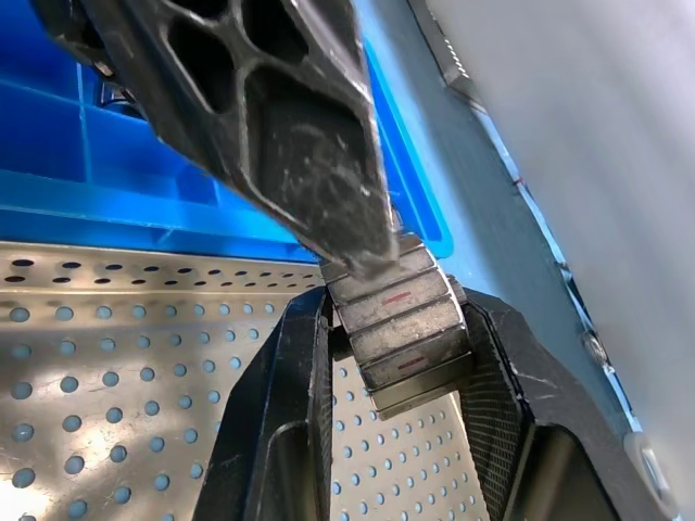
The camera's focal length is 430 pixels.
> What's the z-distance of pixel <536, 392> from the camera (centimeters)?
About 6.2 cm.
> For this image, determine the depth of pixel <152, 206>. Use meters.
About 0.154 m.
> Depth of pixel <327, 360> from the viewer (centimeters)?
About 7.7 cm.
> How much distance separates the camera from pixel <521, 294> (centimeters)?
About 48.8 cm.
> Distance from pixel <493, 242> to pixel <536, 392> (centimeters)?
About 46.6 cm.
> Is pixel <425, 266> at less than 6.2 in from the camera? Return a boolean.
True
